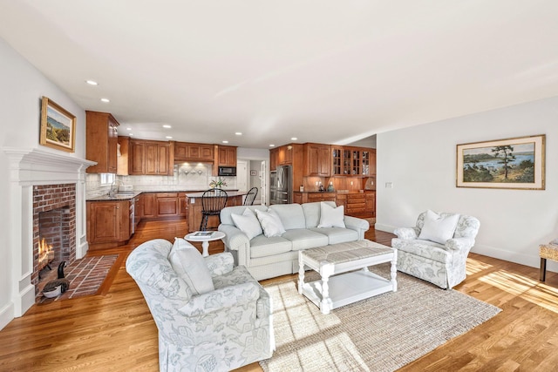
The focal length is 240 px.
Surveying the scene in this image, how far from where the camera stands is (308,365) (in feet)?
5.46

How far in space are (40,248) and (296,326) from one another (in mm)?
3384

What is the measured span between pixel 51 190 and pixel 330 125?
15.2 ft

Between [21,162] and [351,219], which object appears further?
[351,219]

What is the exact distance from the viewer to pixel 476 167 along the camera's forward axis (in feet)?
13.4

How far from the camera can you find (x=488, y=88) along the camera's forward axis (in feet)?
9.80

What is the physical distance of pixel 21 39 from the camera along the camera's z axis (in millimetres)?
2031

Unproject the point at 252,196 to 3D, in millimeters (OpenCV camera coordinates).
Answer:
(-1036, 408, 9250)

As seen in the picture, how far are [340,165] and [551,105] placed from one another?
4872mm

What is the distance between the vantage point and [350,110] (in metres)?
3.92

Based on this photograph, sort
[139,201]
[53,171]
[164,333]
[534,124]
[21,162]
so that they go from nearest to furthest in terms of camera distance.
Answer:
[164,333] < [21,162] < [53,171] < [534,124] < [139,201]

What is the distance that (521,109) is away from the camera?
11.8 ft

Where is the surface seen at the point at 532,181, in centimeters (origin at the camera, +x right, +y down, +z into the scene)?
(374, -6, 350)

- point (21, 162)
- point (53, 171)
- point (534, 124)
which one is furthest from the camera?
point (534, 124)

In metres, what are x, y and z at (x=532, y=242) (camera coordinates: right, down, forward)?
(3.75, 0.84, 3.52)

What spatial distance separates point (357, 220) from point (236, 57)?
2926mm

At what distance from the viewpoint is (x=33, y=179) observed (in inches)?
97.5

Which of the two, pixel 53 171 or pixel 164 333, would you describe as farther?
pixel 53 171

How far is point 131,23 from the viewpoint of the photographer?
176 centimetres

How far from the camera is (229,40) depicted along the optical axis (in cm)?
197

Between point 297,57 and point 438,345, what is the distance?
2.71 m

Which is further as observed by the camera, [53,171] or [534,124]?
[534,124]

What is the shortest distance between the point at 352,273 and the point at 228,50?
287 cm
